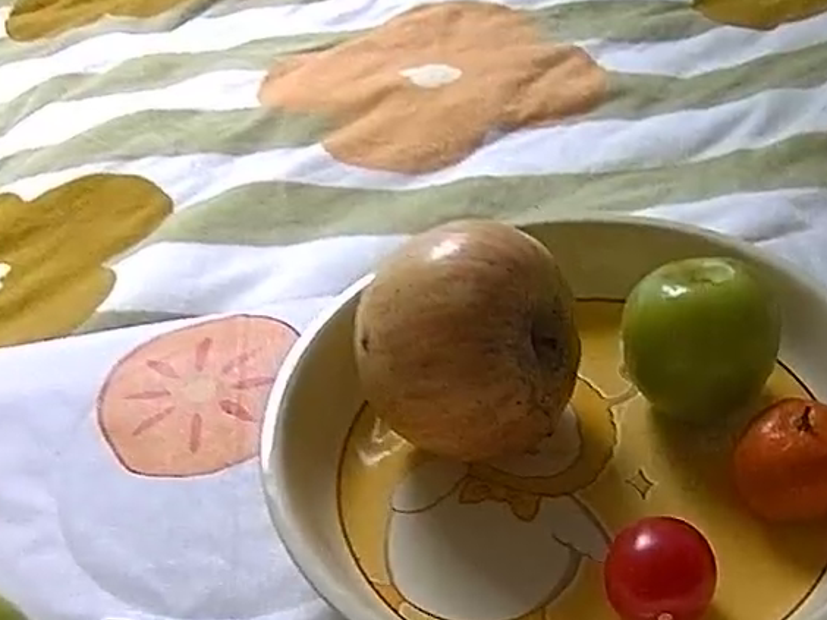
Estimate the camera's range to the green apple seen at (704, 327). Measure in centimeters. About 33.6 cm from the camera.
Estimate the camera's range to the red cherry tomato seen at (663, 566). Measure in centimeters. About 29.2 cm.
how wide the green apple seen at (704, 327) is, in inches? Approximately 2.0 in.
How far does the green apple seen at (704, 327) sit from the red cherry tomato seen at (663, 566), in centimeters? Roughly 8.3 cm.
